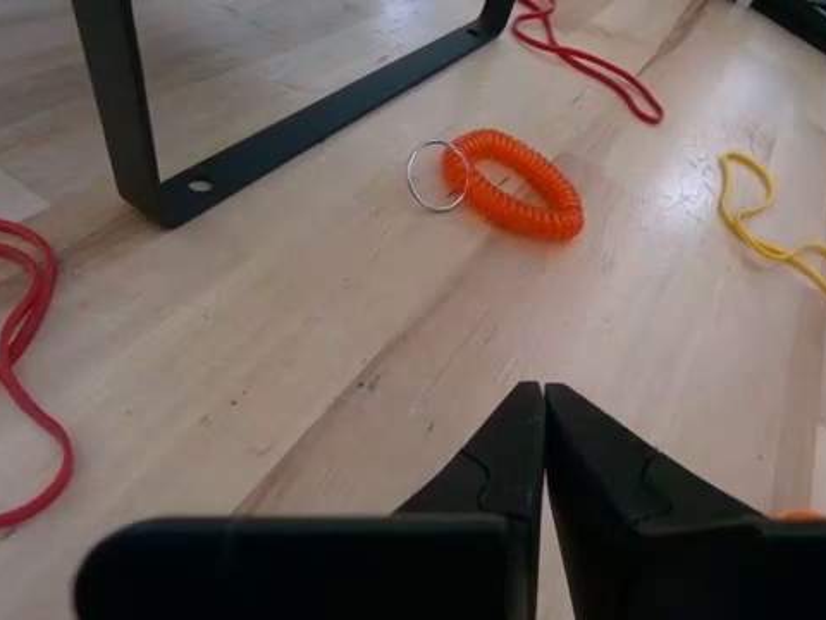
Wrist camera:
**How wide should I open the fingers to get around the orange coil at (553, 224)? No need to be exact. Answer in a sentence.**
To fit around the orange coil at (553, 224), the fingers should spread 6 cm.

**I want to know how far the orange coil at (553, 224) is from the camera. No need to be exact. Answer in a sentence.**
The orange coil at (553, 224) appears at a camera distance of 21 cm.

